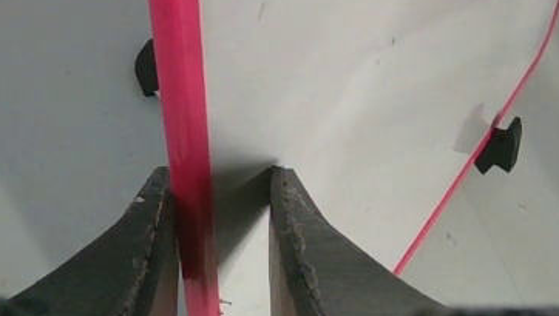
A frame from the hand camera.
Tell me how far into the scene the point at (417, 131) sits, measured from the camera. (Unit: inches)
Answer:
10.0 inches, roughly.
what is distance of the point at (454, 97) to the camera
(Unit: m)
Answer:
It's roughly 0.286 meters from the lens.
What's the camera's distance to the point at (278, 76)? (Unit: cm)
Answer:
Roughly 13.9 centimeters from the viewpoint.
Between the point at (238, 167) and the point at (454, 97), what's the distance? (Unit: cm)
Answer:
About 17.0 centimeters apart.
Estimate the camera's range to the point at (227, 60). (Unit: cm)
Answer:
Its depth is about 12.1 centimeters.
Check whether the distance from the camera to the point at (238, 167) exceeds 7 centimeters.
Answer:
Yep.
